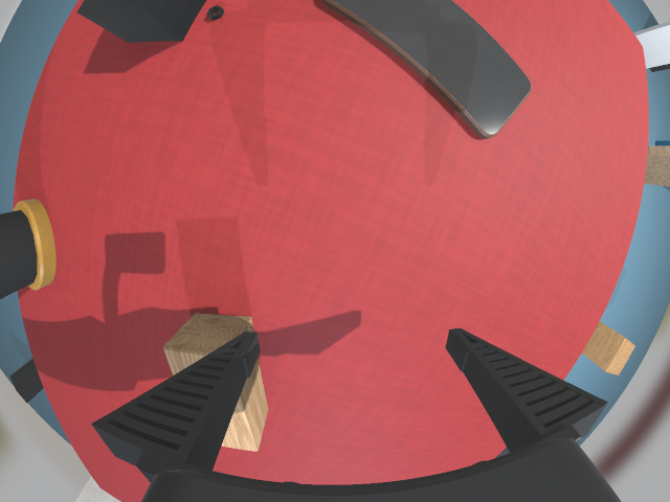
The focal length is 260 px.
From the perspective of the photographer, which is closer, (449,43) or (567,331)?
(449,43)

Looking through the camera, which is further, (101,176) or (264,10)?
(101,176)

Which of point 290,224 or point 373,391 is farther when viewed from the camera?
point 373,391

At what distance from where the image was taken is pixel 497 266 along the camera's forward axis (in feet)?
0.502

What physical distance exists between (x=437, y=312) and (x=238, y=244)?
0.132m

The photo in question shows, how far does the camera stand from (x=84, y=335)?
162 mm

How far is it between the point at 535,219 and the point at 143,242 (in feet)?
0.889

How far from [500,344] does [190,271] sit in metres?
0.233

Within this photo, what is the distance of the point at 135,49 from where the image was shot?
11.0cm

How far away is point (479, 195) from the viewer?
0.465ft

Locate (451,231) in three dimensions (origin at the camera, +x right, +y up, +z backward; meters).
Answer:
(0.070, 0.012, -0.147)

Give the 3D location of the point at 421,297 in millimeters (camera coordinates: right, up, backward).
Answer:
(54, -29, -156)

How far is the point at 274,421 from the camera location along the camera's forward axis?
0.181 metres

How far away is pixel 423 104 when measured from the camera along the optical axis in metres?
0.129

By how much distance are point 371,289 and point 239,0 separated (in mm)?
212

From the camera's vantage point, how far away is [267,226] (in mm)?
144

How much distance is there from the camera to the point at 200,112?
0.415ft

